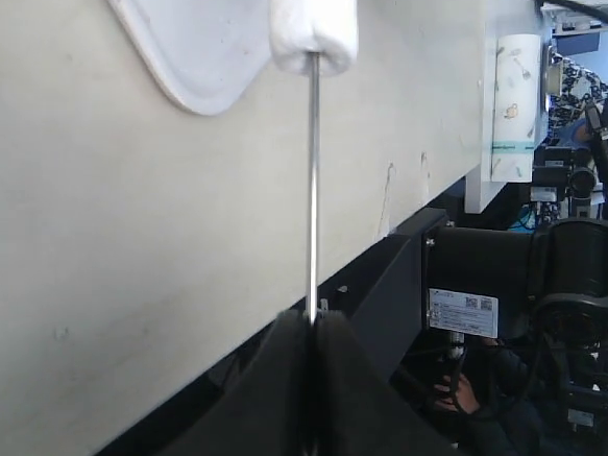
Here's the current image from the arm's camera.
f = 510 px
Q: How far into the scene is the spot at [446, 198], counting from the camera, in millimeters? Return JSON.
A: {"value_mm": 795}
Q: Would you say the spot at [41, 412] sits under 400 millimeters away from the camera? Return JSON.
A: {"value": true}
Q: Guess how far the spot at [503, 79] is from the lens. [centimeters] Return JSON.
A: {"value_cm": 84.4}
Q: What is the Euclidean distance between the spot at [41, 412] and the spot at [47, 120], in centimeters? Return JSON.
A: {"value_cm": 8.8}
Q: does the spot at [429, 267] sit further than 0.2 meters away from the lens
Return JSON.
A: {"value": true}
